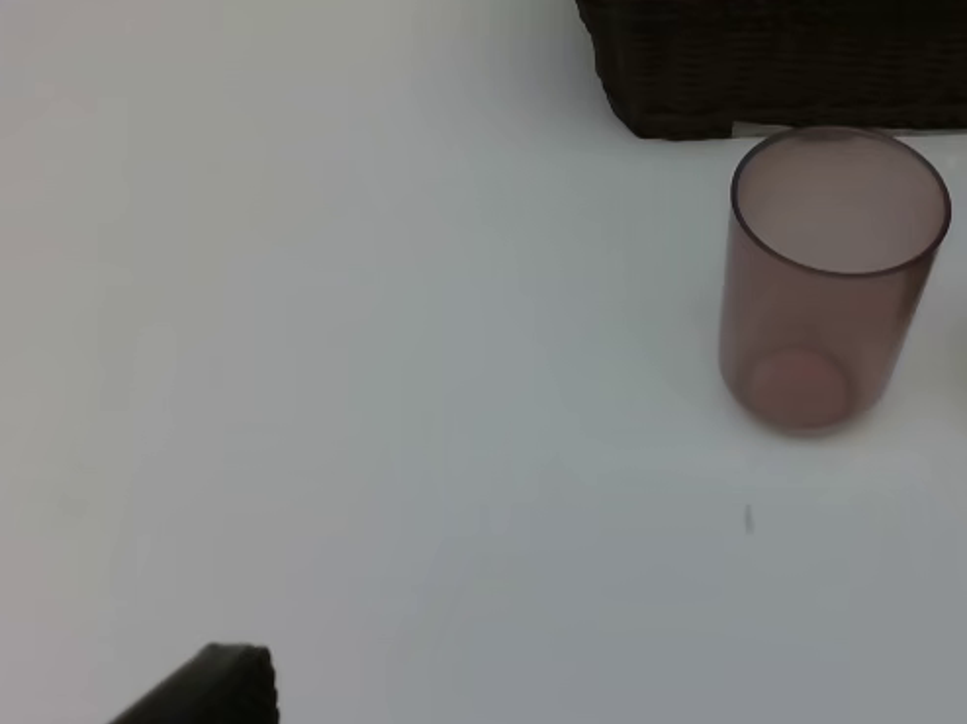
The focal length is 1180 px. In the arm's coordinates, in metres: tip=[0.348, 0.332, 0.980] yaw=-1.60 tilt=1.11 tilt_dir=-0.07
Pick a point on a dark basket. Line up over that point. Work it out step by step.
Dark basket: at (872, 49)
Going straight down, the gripper lands: below the image
Error right in the image ≈ 0.118 m
Error up in the image ≈ 0.360 m
Image right, in the arm's axes = (cos(yaw), sin(yaw)) = (cos(-1.60), sin(-1.60)) = (-0.029, -1.000)
Image up, in the arm's axes = (-sin(yaw), cos(yaw)) = (1.000, -0.029)
Move = error right × image right + error up × image up = 0.118 × (-0.029, -1.000) + 0.360 × (1.000, -0.029) = (0.357, -0.128) m
New position = tip + move = (0.348, 0.332) + (0.357, -0.128) = (0.705, 0.204) m
Distance to move = √(0.357² + (-0.128)²) = 0.379 m
Lined up before moving (within 0.02 m)? 0.379 ≥ 0.02, so no
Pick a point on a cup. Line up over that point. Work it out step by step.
Cup: at (827, 276)
Going straight down, the gripper lands: below the image
Error right in the image ≈ 0.073 m
Error up in the image ≈ 0.197 m
Image right, in the arm's axes = (cos(yaw), sin(yaw)) = (cos(-1.60), sin(-1.60)) = (-0.029, -1.000)
Image up, in the arm's axes = (-sin(yaw), cos(yaw)) = (1.000, -0.029)
Move = error right × image right + error up × image up = 0.073 × (-0.029, -1.000) + 0.197 × (1.000, -0.029) = (0.195, -0.079) m
New position = tip + move = (0.348, 0.332) + (0.195, -0.079) = (0.543, 0.253) m
Distance to move = √(0.195² + (-0.079)²) = 0.210 m
Lined up before moving (within 0.02 m)? 0.210 ≥ 0.02, so no
